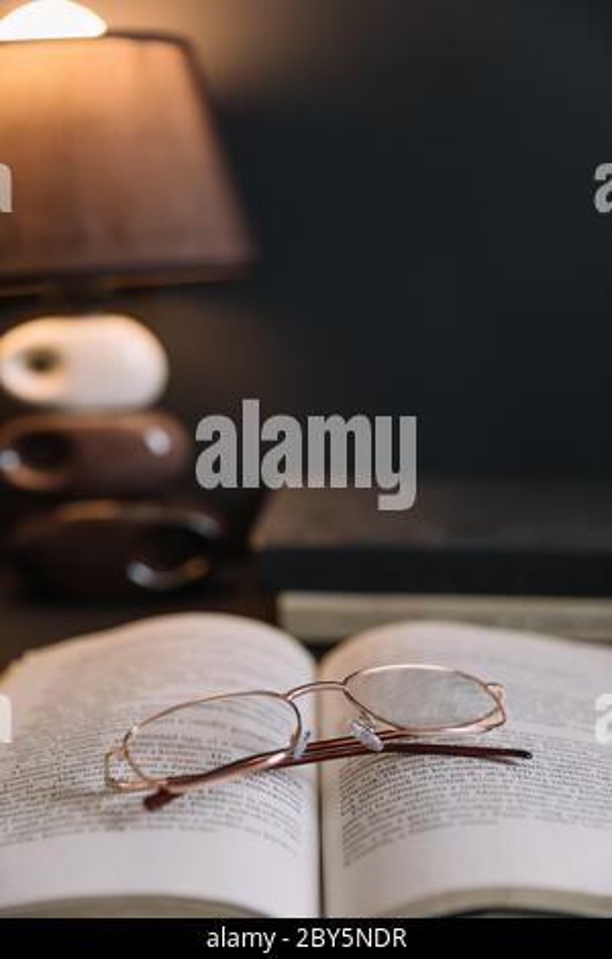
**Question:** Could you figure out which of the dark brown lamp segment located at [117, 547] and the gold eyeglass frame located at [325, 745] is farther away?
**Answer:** Probably the dark brown lamp segment.

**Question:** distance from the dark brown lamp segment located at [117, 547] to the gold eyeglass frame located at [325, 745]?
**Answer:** The distance is about 8.9 inches.

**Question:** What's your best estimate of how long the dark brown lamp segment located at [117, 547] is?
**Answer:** I'd guess 3.7 inches.

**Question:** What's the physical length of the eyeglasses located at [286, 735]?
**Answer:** My estimate is 5.3 inches.

